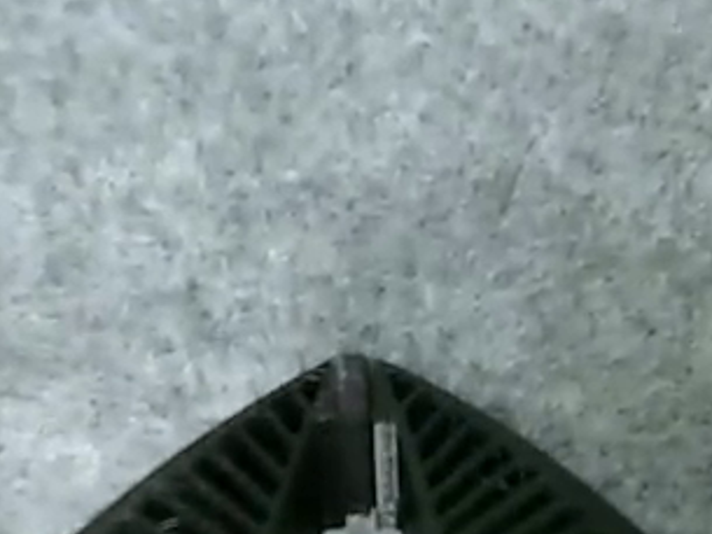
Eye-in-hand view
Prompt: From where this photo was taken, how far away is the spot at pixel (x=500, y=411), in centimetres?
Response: 12.4

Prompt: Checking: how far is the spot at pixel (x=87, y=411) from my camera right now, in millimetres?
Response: 122

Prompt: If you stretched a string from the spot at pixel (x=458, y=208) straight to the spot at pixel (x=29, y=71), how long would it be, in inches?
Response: 1.9

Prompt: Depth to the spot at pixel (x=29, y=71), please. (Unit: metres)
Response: 0.111

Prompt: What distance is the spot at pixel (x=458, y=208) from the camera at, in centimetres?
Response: 11.6

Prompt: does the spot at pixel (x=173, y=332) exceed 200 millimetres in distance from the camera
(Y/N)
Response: N

